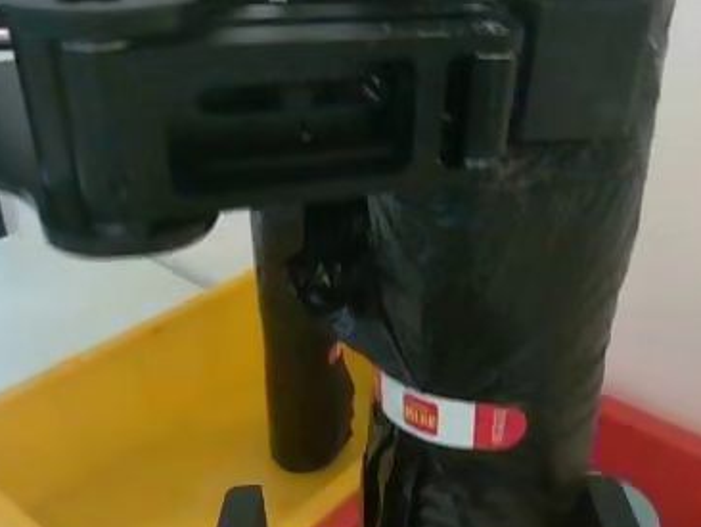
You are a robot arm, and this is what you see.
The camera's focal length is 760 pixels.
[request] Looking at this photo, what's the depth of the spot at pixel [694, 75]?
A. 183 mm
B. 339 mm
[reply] B
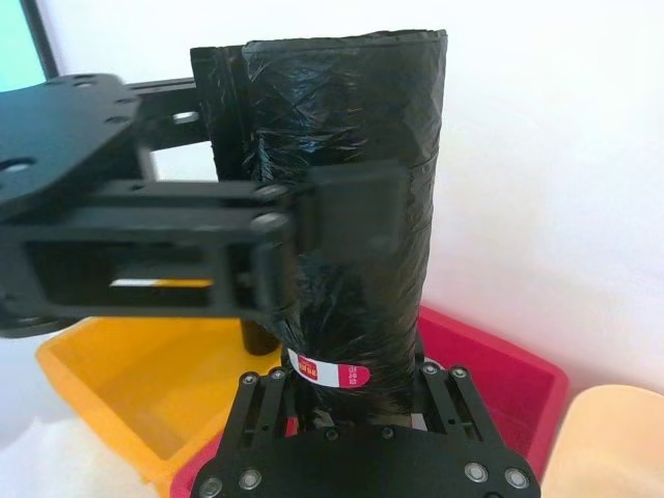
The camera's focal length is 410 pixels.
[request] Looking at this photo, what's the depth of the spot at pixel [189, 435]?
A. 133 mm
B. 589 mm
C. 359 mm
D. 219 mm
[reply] C
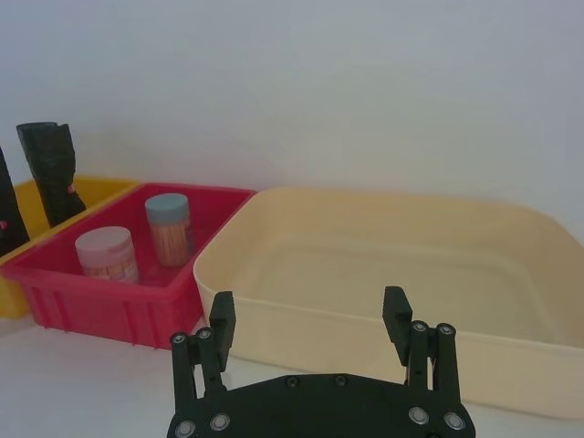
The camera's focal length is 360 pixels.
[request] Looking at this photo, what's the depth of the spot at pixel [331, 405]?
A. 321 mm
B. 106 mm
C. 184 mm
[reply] B
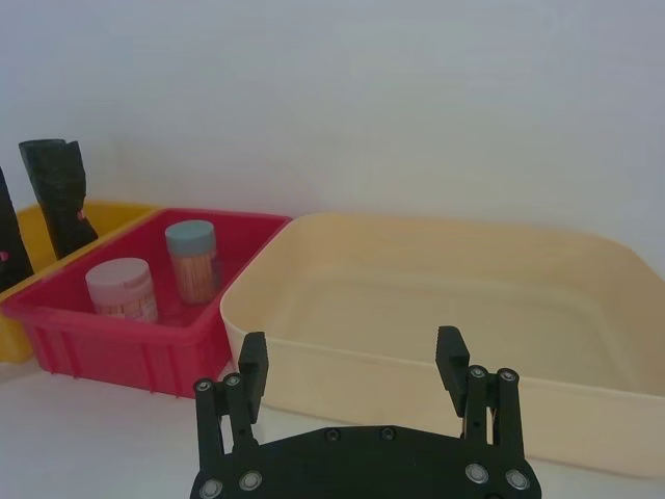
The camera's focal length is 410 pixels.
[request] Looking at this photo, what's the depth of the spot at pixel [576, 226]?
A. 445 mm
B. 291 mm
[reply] A
